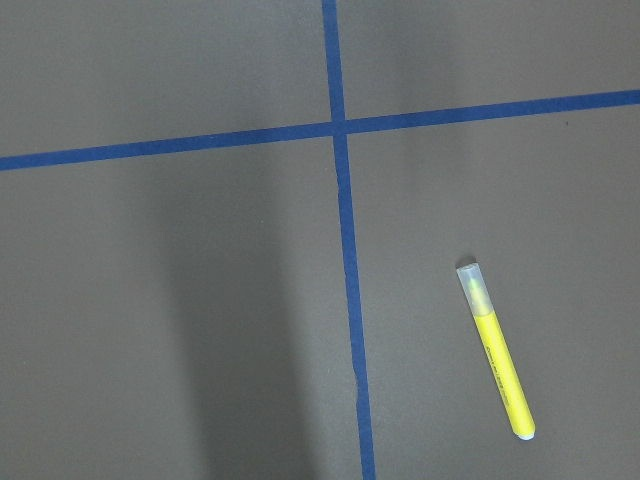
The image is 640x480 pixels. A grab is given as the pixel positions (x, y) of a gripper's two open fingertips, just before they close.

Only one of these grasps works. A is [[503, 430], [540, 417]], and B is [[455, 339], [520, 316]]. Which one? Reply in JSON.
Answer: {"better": "B", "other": "off_balance"}

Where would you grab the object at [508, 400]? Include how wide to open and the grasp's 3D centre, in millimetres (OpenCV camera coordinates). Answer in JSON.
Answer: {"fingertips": [[455, 353], [529, 327]], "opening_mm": 56, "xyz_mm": [127, 76, 340]}

